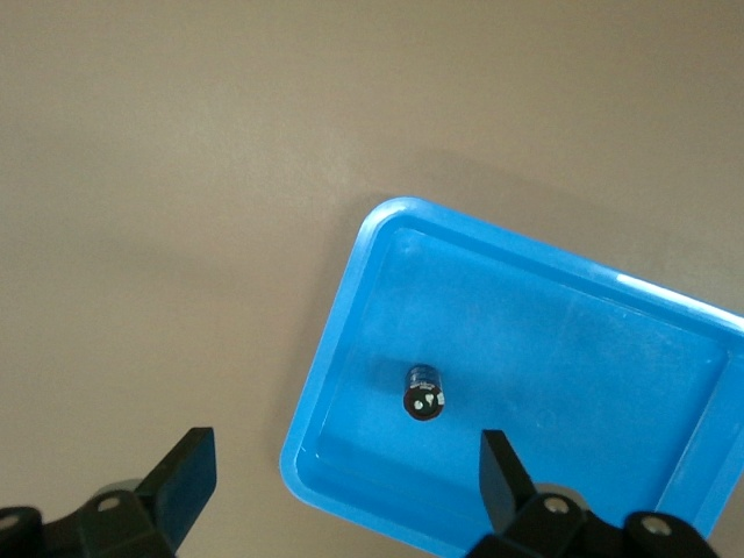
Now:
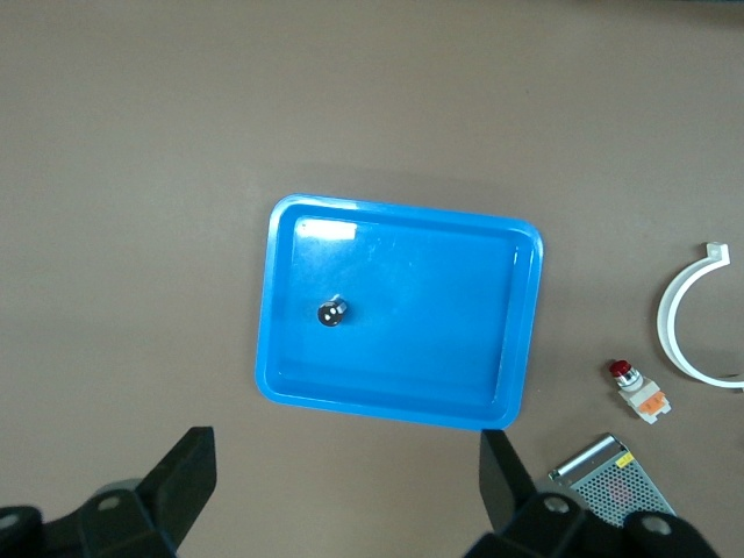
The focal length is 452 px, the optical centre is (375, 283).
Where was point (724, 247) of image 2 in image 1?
out of view
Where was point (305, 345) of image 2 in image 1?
[363, 423]
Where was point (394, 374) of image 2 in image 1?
hidden
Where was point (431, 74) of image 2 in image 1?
[674, 52]
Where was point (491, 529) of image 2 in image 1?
on the gripper
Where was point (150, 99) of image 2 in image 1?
out of view
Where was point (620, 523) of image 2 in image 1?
on the gripper
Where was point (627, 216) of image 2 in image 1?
out of view
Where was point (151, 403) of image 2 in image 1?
[118, 448]
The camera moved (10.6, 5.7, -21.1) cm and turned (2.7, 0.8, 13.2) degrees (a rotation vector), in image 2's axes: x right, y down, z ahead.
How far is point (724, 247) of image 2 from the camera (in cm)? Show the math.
In image 1: out of view, so can't triangulate
Estimated depth ≈ 53.5 cm
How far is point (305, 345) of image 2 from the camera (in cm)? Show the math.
In image 1: (363, 423)
Lens distortion: small
Without the rotation = (363, 423) rotated by (-2.7, -0.8, -13.2) degrees = (392, 446)
Disparity in y = 446 - 345 = 101 px
Pixels from centre = 446 - 283 = 163 px
Depth = (focal length * move down - pixels from centre * move ahead) / disparity = (452 * 5.7 - 163 * (-21.1)) / 101 = (2576.4 - (-3439.3)) / 101 = 6015.7 / 101 = 59.6 cm
